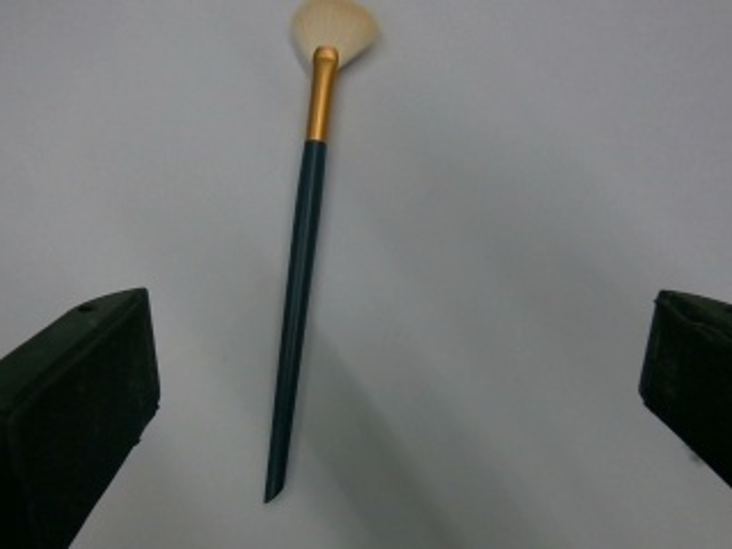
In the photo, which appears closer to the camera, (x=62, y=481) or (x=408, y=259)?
(x=62, y=481)

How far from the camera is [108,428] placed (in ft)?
0.232

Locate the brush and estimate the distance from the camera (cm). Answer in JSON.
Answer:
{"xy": [298, 275], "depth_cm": 15.1}

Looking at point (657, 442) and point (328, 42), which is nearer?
point (657, 442)

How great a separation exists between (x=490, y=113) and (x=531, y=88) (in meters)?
0.018

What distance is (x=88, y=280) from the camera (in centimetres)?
15.2

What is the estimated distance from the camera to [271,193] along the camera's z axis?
6.33 inches

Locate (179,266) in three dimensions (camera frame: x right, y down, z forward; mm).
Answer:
(-58, -3, 154)

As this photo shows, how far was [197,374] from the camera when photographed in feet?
0.481

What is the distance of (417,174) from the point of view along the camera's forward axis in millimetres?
164

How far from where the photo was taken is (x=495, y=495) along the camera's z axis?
143 mm

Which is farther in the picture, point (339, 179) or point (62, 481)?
point (339, 179)

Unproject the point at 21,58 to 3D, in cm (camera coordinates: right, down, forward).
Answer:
(-11.9, -7.5, 16.8)

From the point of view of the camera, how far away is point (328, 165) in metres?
0.164

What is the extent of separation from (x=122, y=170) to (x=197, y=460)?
0.095 m

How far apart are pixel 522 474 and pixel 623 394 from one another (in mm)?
39

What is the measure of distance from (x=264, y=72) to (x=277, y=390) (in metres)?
0.108

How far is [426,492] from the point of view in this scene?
0.465ft
